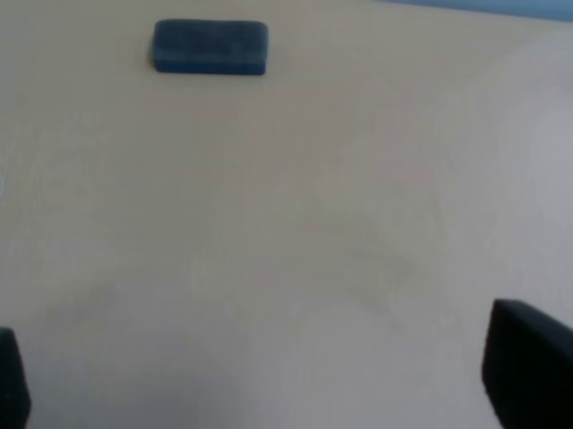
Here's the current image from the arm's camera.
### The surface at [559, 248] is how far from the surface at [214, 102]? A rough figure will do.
33 cm

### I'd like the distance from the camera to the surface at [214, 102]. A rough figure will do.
53 cm

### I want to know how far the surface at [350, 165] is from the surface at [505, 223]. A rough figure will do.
14 cm

